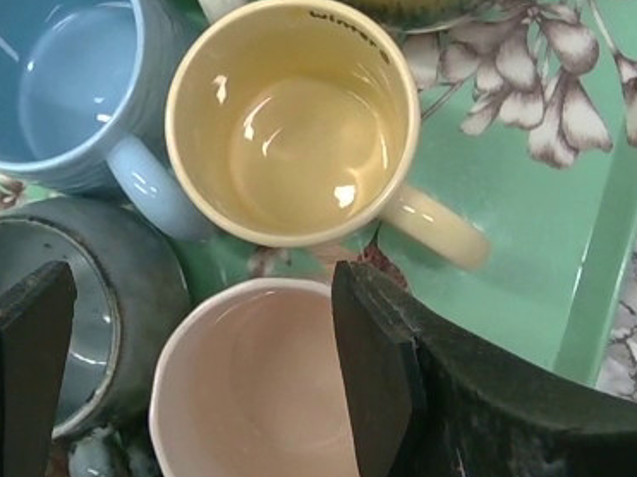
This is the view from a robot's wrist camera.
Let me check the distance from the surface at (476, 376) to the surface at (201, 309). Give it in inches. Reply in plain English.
Measured in 3D, the distance from the surface at (476, 376) to the surface at (201, 309) is 5.6 in.
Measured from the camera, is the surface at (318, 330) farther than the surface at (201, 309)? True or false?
True.
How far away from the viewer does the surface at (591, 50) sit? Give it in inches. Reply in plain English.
Seen from the camera, the surface at (591, 50) lies at a depth of 11.9 in.
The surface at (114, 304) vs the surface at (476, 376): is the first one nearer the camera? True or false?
False.
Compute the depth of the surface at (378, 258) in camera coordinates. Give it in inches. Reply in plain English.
The depth of the surface at (378, 258) is 12.0 in.
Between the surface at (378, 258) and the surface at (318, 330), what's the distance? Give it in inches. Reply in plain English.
In the real scene, the surface at (378, 258) and the surface at (318, 330) are separated by 2.0 in, point to point.
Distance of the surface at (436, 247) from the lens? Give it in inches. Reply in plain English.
The surface at (436, 247) lies at roughly 8.8 in from the camera.
